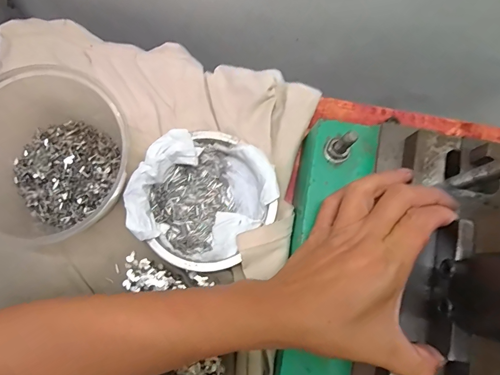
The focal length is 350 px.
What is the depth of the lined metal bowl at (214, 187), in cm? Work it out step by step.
Edge pixels: (123, 196), (279, 196)
Real size ≈ 14.1 cm
Size in the image = 279 − 123 = 156 px
Distance = focal length × real size / size in the image = 350 × 14.1 / 156 = 31.6 cm
